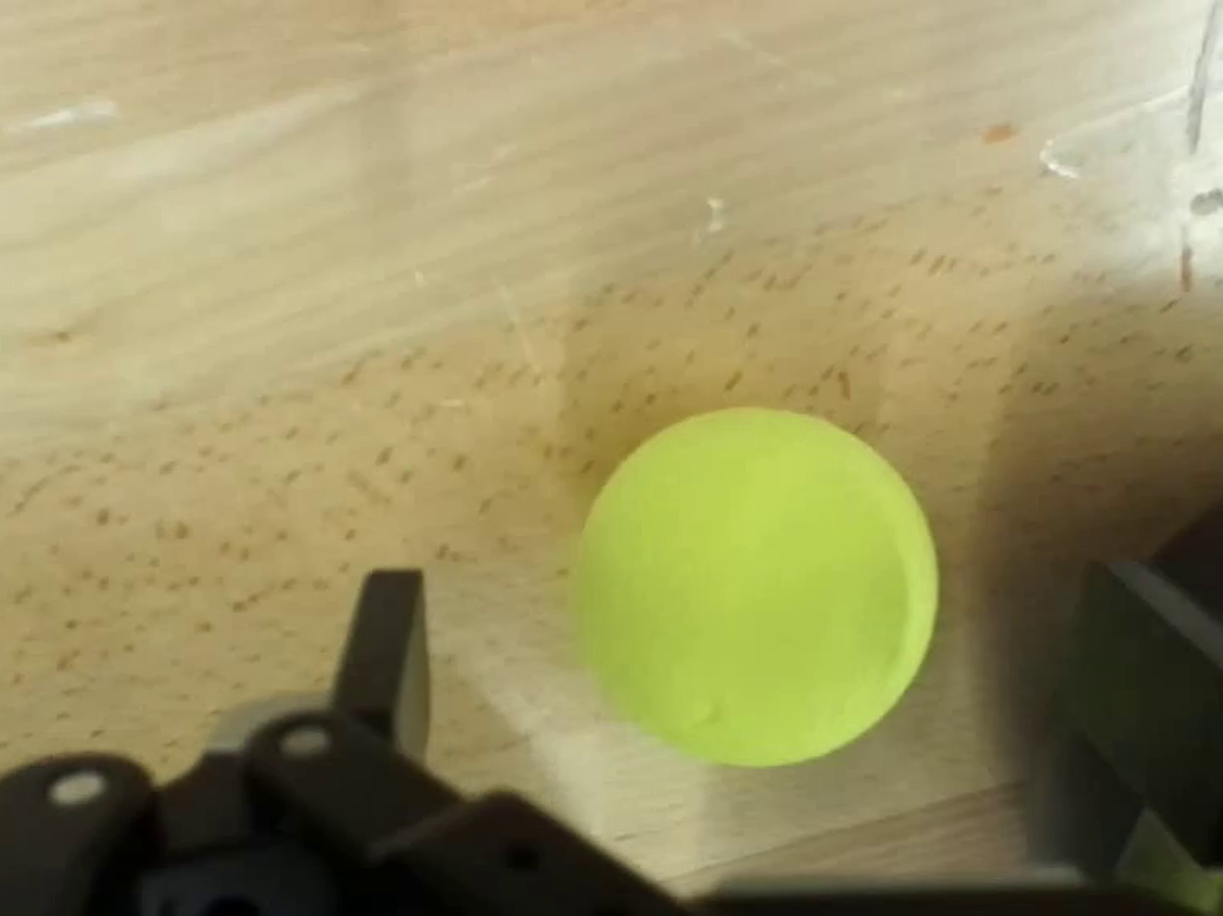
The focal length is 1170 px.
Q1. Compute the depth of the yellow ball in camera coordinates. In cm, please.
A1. 17.1

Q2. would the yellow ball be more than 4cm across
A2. Yes.

